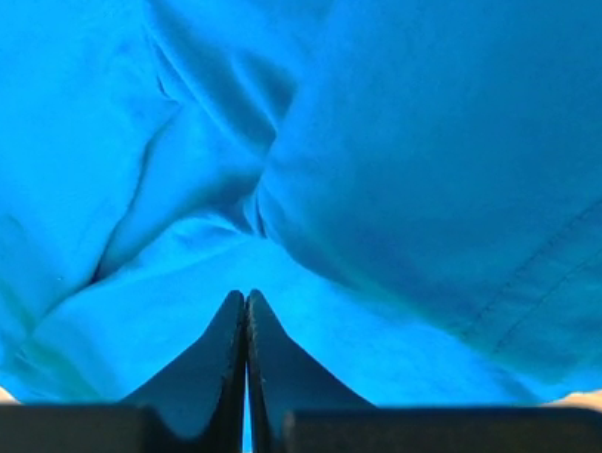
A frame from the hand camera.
1. In this picture, how far from the camera is the spot at (477, 148), in centimeters?
11.3
2. How much is the distance from the spot at (406, 117) to the spot at (244, 240), in centimeters?
7.9
3. The spot at (406, 117) or the spot at (283, 373), which one's closer?
spot at (283, 373)
4. quick check: the spot at (141, 34) or the spot at (471, 242) closer to cam?
spot at (471, 242)
5. Would the spot at (497, 59) be farther from the viewpoint than the spot at (244, 240)? (yes/no)
No.
6. distance from the spot at (477, 148) to the spot at (497, 59), in centimeters?
1.8
7. Between the spot at (283, 373) and the spot at (471, 242), how far is it, in centimeters?
5.4
